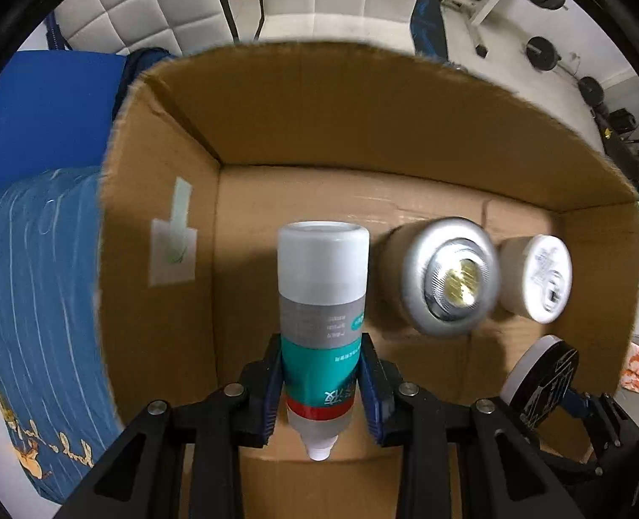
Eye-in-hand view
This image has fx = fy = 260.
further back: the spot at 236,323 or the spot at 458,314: The spot at 236,323
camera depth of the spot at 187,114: 101 mm
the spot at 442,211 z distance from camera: 175 mm
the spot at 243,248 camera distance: 170 mm
